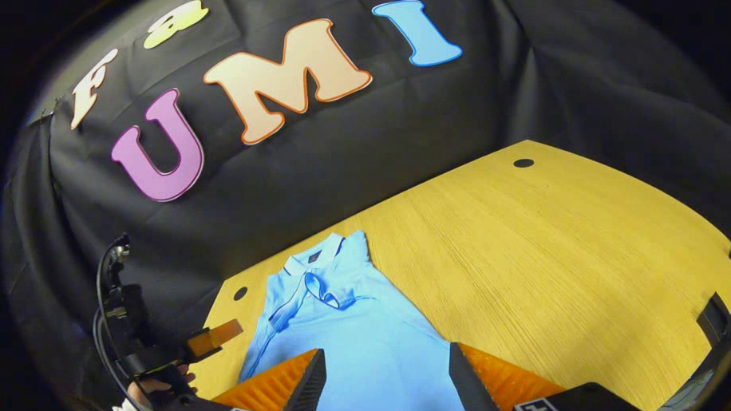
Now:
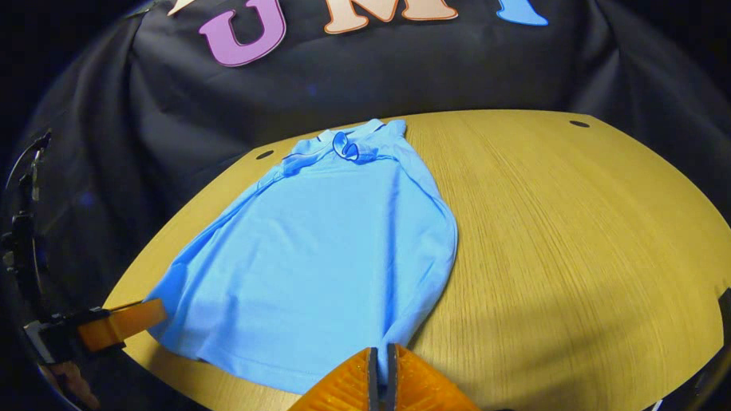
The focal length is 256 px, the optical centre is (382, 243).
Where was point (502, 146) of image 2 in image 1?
[471, 244]
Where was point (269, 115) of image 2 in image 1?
[225, 246]
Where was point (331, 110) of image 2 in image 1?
[284, 228]
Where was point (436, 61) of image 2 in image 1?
[367, 147]
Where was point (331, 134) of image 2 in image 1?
[297, 264]
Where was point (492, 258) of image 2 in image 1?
hidden
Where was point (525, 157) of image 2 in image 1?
[499, 255]
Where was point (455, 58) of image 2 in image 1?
[384, 137]
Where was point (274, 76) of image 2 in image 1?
[213, 205]
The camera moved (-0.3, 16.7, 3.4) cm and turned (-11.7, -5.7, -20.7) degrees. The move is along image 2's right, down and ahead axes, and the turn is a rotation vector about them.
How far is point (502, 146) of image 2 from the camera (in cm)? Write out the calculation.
Same point in image 1: (471, 244)
Lens distortion: too large to triangulate
Depth: about 37.3 cm
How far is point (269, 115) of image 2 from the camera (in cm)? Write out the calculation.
Same point in image 1: (225, 246)
Lens distortion: too large to triangulate
Depth: about 63.9 cm
